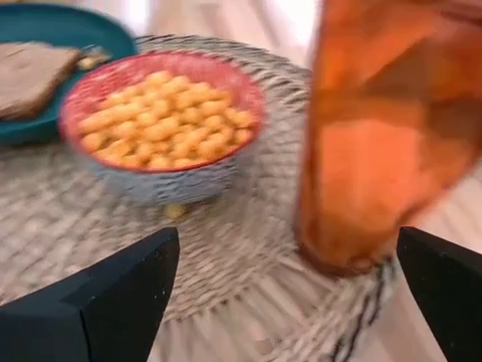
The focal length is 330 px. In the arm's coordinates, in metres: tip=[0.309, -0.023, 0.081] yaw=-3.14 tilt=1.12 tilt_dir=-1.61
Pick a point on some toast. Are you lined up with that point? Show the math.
Toast: at (4, 83)
Going straight down, the gripper lands at: (268, 332)
Error right in the picture ≈ -0.216 m
Error up in the picture ≈ 0.174 m
Picture right, in the arm's axes = (cos(yaw), sin(yaw)) = (cos(-3.14), sin(-3.14)) = (-1.000, -0.002)
Picture up, in the arm's axes = (-sin(yaw), cos(yaw)) = (0.002, -1.000)
Move = error right · picture right + error up · picture up = -0.216 · (-1.000, -0.002) + 0.174 · (0.002, -1.000) = (0.216, -0.174) m
Target = tip + move = (0.309, -0.023) + (0.216, -0.174) = (0.525, -0.197) m
Length of the move = √(0.216² + (-0.174)²) = 0.277 m
Lined up (within 0.02 m)? 0.277 ≥ 0.02, so no
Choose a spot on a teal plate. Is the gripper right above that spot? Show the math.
Teal plate: at (59, 25)
Going straight down, the gripper lands at: (268, 332)
Error right in the picture ≈ -0.210 m
Error up in the picture ≈ 0.271 m
Picture right, in the arm's axes = (cos(yaw), sin(yaw)) = (cos(-3.14), sin(-3.14)) = (-1.000, -0.002)
Picture up, in the arm's axes = (-sin(yaw), cos(yaw)) = (0.002, -1.000)
Move = error right · picture right + error up · picture up = -0.210 · (-1.000, -0.002) + 0.271 · (0.002, -1.000) = (0.211, -0.271) m
Target = tip + move = (0.309, -0.023) + (0.211, -0.271) = (0.520, -0.294) m
Length of the move = √(0.211² + (-0.271)²) = 0.343 m
Lined up (within 0.02 m)? 0.343 ≥ 0.02, so no
